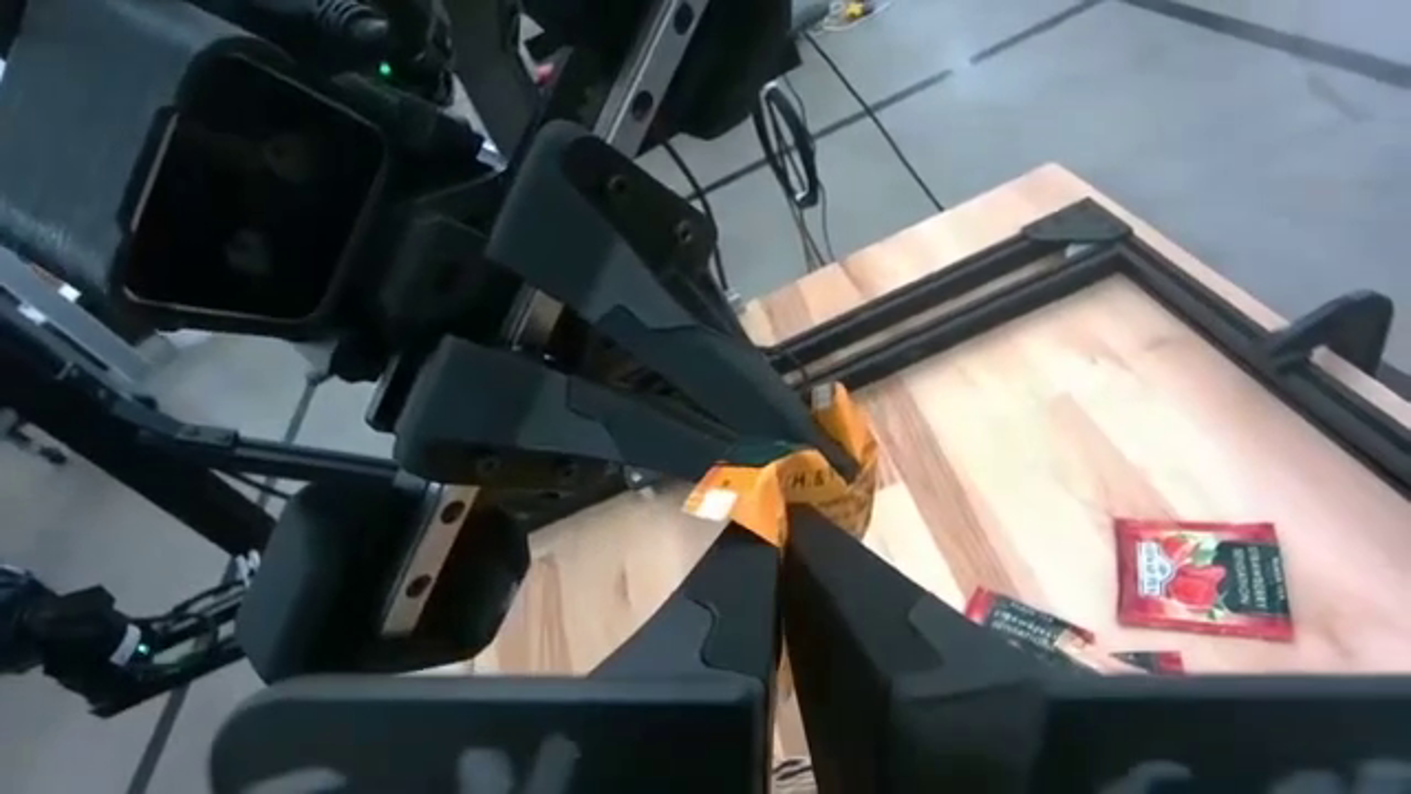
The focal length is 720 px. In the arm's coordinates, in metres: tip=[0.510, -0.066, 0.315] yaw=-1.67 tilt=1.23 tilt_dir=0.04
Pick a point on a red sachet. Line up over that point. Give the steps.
Red sachet: at (1202, 585)
Going straight down, the gripper lands: below the image
Error right in the image ≈ 0.152 m
Error up in the image ≈ 0.151 m
Image right, in the arm's axes = (cos(yaw), sin(yaw)) = (cos(-1.67), sin(-1.67)) = (-0.099, -0.995)
Image up, in the arm's axes = (-sin(yaw), cos(yaw)) = (0.995, -0.099)
Move = error right × image right + error up × image up = 0.152 × (-0.099, -0.995) + 0.151 × (0.995, -0.099) = (0.135, -0.166) m
Target = tip + move = (0.510, -0.066) + (0.135, -0.166) = (0.645, -0.232) m
Length of the move = √(0.135² + (-0.166)²) = 0.214 m
Already lined up (within 0.02 m)? 0.214 ≥ 0.02, so no
